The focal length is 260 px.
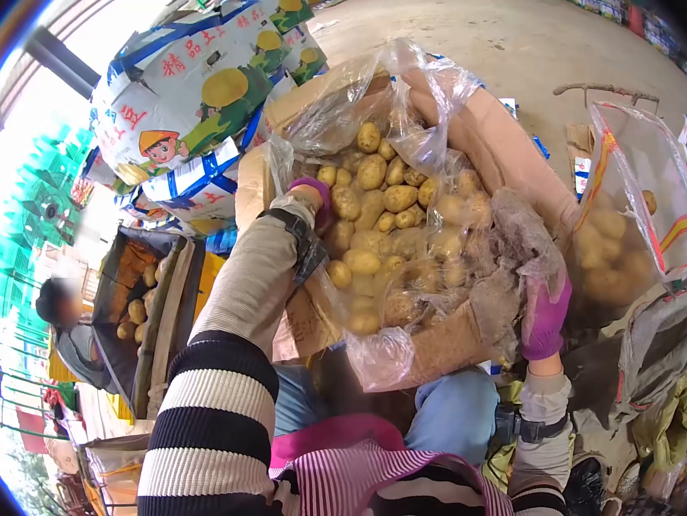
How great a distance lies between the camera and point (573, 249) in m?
0.399

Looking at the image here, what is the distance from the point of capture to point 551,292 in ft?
0.726

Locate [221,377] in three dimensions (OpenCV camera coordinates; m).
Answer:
(-0.094, 0.089, 0.171)

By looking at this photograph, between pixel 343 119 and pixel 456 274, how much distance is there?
0.368 meters

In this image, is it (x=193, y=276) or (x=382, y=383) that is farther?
(x=193, y=276)

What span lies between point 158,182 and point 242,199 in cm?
34.9

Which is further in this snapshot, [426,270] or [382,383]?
[426,270]

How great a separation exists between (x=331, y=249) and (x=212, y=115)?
39.1cm

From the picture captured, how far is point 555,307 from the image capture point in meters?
0.216

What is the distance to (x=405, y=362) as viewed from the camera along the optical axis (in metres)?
0.314

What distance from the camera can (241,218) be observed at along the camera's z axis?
445 millimetres

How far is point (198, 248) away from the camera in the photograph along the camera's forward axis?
47.3 cm

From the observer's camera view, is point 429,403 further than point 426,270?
No

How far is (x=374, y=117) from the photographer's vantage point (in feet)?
1.817

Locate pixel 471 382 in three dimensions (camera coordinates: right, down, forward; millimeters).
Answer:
(182, 173, 311)

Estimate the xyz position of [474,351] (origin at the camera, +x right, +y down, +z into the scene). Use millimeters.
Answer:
(178, 125, 311)

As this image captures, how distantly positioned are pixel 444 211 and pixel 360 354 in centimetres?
31.4

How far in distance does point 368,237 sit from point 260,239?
12.27 inches

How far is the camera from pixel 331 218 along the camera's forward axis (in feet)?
1.936

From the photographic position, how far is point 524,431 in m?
0.242

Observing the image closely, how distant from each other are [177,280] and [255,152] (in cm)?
30.1
